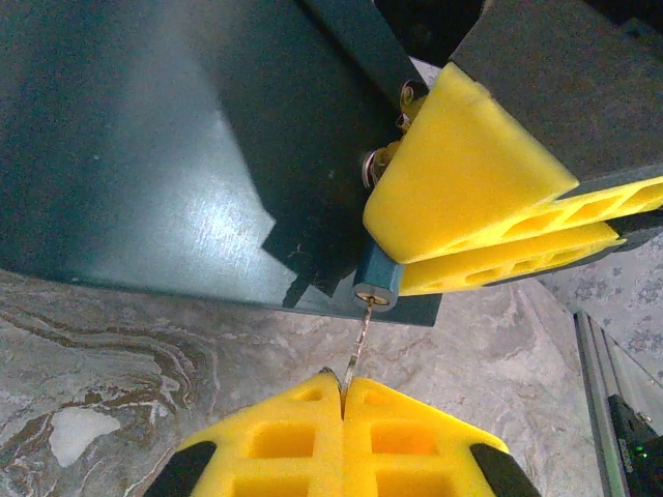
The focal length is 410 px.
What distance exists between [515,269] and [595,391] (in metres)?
0.468

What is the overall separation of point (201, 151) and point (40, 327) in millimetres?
128

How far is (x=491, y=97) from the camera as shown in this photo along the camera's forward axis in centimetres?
7.0

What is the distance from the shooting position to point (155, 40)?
67 millimetres

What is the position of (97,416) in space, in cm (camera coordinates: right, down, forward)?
(-8.8, 6.2, 14.8)

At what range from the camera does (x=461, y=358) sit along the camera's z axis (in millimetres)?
331

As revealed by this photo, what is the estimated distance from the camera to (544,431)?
1.095 ft

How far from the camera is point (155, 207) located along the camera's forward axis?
0.238 ft

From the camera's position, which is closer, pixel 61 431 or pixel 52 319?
pixel 61 431

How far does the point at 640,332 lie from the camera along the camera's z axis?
638mm

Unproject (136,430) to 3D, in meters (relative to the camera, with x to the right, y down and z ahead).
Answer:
(-0.076, 0.069, 0.152)

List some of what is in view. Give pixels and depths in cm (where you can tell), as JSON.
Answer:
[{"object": "dark blue box", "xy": [155, 135], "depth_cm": 7.1}, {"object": "padlock", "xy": [376, 281], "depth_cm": 9.0}, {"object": "thin metal key", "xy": [359, 343]}]

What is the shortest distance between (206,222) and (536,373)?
0.407m

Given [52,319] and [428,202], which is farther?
[52,319]

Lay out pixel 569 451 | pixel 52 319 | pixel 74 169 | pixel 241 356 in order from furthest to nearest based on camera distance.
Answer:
pixel 569 451 → pixel 241 356 → pixel 52 319 → pixel 74 169

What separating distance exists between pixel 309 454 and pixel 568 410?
405mm

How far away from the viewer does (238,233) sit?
8.6 cm

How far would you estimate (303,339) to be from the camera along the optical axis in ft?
0.780
